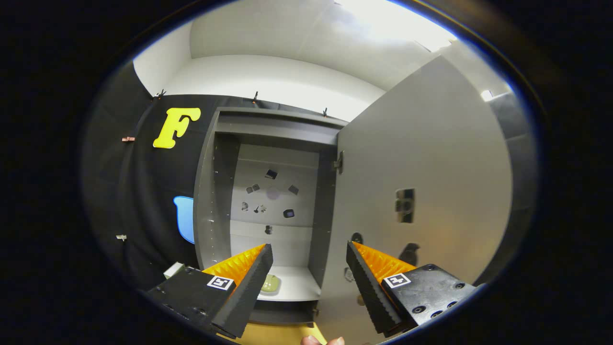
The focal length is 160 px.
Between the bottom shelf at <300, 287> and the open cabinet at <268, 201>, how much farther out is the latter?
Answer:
about 20.2 cm
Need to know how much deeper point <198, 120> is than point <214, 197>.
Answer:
about 24.5 cm
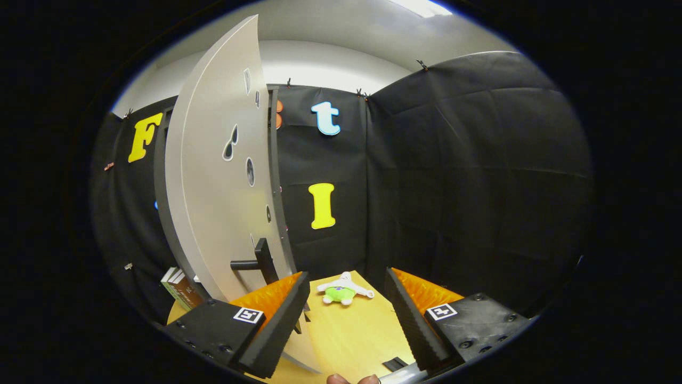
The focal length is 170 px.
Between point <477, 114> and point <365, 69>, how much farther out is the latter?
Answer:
about 55.1 cm
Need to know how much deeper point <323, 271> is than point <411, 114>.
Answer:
about 23.1 cm
